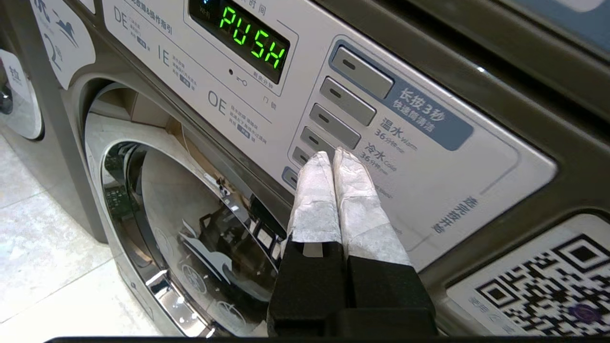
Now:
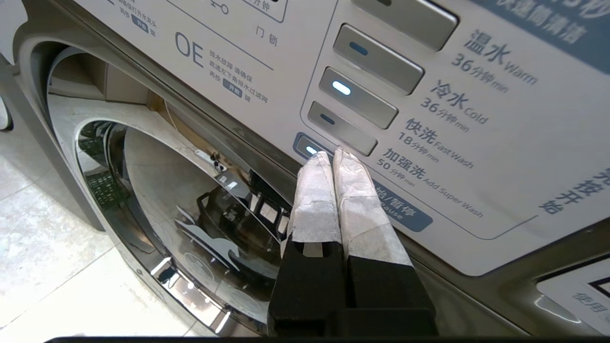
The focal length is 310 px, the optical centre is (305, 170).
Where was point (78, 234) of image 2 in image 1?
[79, 243]
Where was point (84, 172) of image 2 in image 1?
[103, 184]
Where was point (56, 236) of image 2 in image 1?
[58, 243]
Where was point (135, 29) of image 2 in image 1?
[180, 83]
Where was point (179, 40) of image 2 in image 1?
[211, 96]
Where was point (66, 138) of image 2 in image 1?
[94, 152]
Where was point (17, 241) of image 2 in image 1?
[20, 244]
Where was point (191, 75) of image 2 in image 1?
[216, 120]
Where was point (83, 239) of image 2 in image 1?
[83, 249]
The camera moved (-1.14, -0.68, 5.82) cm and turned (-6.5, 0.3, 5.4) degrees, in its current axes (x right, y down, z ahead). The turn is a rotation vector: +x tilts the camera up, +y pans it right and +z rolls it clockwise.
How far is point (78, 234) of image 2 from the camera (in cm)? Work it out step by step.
Match in image 1: (79, 243)
Lens distortion: small
With the camera's turn undone = (79, 243) rotated by (6.5, -0.3, -5.4) degrees = (88, 227)
Shift in x = 88 - 78 = 10 px
Pixels from centre = 88 - 305 = -217 px
Depth = (focal length · move right - pixels from centre · move ahead) / shift = (310 · (-1.14) - (-217) · 5.82) / 10 = (-353.4 - (-1262.94)) / 10 = 909.54 / 10 = 91.0 cm
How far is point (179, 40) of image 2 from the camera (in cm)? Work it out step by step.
Match in image 1: (211, 96)
Lens distortion: small
With the camera's turn undone = (211, 96) rotated by (6.5, -0.3, -5.4) degrees = (198, 67)
Shift in y = 67 - 40 = 27 px
Pixels from centre = 67 - 170 = -103 px
Depth = (focal length · move down - pixels from centre · move ahead) / shift = (310 · (-0.68) - (-103) · 5.82) / 27 = (-210.8 - (-599.46)) / 27 = 388.66 / 27 = 14.4 cm
